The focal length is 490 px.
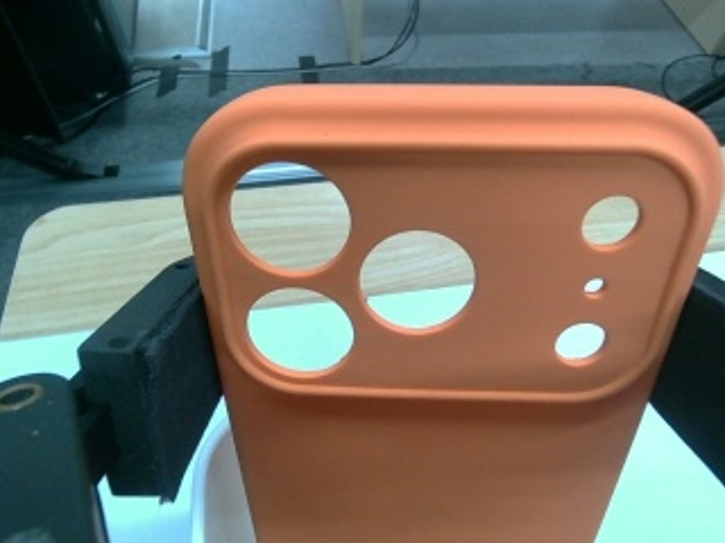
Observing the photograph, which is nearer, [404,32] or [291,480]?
[291,480]

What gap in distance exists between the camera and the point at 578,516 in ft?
0.316

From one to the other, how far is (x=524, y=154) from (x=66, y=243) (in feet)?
1.035

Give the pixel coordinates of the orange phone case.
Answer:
[447, 329]

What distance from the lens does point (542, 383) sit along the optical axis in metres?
0.082

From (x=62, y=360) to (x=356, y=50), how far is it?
144.8cm

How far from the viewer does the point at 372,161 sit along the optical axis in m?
0.067

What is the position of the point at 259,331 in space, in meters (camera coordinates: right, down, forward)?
(-0.053, 0.031, 0.255)

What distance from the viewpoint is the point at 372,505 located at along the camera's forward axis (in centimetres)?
9.7

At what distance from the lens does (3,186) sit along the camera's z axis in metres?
1.209

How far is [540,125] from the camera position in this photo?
6.4 cm

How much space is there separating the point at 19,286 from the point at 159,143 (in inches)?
44.09

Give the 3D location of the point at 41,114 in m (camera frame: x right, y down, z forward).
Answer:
(-0.694, -0.342, 1.075)

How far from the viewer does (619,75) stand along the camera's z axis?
147.9cm

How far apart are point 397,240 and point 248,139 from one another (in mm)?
249

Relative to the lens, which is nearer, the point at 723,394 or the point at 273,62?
the point at 723,394

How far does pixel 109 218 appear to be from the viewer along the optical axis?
12.49 inches

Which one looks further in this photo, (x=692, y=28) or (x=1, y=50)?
(x=692, y=28)
